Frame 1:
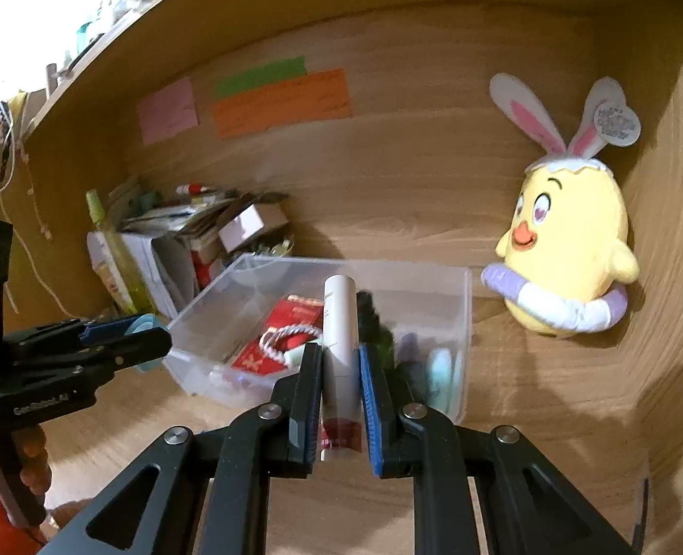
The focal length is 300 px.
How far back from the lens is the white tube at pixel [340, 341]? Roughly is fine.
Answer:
Roughly 119 mm
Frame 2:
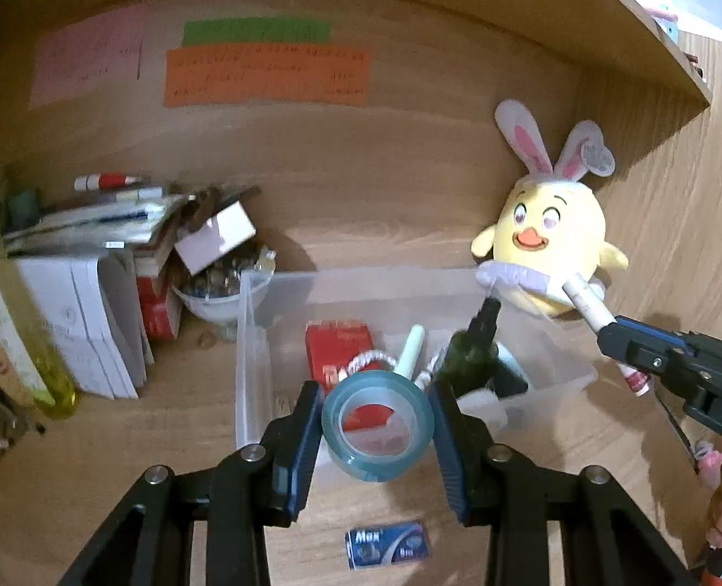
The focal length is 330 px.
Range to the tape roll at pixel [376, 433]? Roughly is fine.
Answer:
Roughly 172 mm
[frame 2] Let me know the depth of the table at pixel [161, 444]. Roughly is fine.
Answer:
Roughly 203 mm
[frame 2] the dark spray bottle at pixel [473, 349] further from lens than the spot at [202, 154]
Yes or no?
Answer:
No
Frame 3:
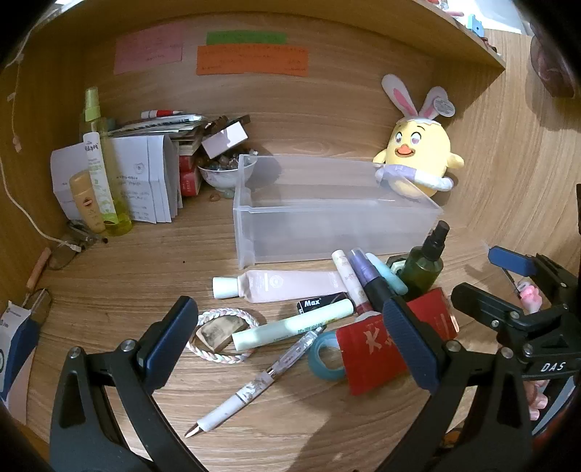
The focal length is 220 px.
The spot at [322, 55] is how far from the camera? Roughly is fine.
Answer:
Roughly 328 mm
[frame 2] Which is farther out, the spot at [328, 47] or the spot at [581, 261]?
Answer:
The spot at [581, 261]
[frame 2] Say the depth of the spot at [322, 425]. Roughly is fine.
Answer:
Roughly 107 mm
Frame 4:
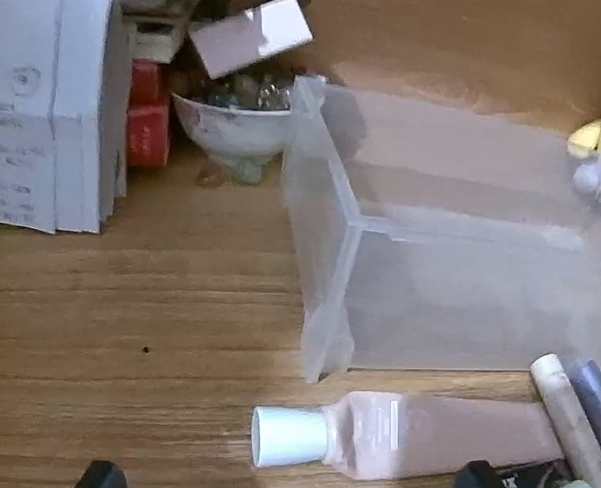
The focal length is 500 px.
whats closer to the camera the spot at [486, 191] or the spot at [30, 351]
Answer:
The spot at [30, 351]
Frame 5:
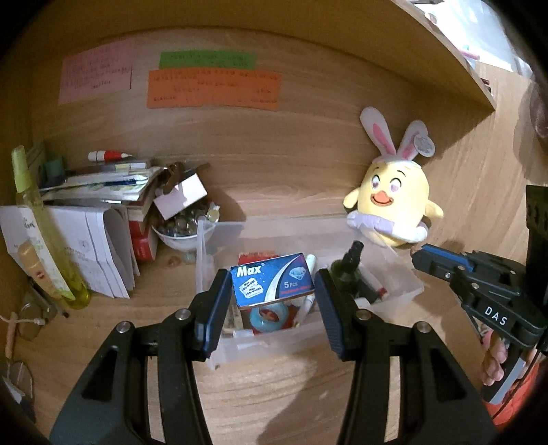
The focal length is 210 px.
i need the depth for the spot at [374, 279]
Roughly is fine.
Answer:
Roughly 274 mm
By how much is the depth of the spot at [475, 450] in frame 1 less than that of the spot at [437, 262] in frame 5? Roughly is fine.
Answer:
69 mm
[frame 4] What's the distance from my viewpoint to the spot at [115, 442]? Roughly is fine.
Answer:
Roughly 159 mm
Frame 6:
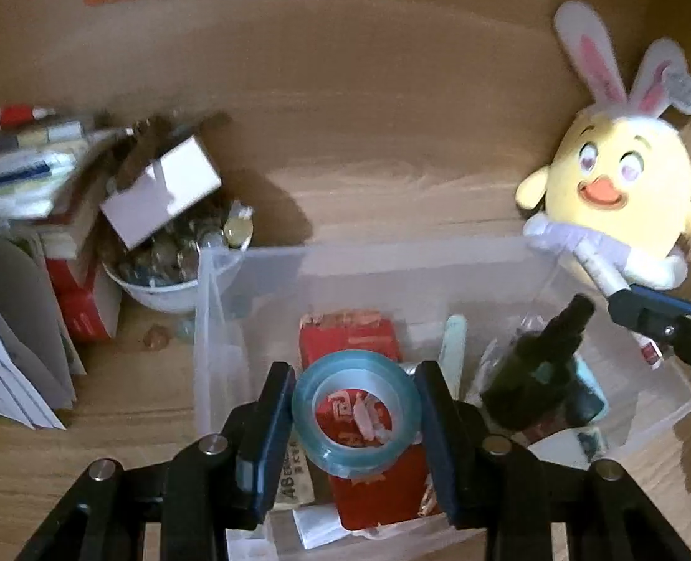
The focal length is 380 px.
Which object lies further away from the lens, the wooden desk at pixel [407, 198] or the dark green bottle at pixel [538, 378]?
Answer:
The wooden desk
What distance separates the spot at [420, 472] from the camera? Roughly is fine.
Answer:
Roughly 172 mm
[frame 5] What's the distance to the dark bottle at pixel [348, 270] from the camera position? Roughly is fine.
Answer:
Roughly 241 mm
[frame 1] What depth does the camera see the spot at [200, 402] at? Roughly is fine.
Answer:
Roughly 266 mm
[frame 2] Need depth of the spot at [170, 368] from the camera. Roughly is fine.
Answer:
Roughly 266 mm
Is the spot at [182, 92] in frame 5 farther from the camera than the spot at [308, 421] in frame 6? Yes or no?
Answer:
Yes
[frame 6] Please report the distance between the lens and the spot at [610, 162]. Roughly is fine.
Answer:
Roughly 259 mm
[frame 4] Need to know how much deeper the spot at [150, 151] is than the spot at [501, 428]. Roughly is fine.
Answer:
Roughly 114 mm
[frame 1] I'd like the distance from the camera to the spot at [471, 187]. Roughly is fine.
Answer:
Roughly 340 mm
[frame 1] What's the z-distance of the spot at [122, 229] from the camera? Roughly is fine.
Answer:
Roughly 384 mm
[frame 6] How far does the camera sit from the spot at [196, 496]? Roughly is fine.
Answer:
Roughly 62 mm
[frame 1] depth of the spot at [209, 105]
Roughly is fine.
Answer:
Roughly 370 mm
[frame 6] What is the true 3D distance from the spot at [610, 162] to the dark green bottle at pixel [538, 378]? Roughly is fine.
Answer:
Roughly 211 mm
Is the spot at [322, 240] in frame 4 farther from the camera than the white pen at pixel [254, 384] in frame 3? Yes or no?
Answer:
Yes
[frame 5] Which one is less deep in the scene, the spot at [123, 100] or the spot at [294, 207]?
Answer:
The spot at [123, 100]
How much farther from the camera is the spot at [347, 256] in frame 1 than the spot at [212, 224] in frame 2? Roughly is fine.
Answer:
175 mm
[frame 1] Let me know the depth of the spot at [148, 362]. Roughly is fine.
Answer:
Roughly 159 mm
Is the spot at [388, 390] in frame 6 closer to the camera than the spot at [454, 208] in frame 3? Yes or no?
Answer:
Yes
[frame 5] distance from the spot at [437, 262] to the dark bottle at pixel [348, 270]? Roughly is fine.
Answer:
Roughly 119 mm
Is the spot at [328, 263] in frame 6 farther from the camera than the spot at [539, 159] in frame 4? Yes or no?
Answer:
No
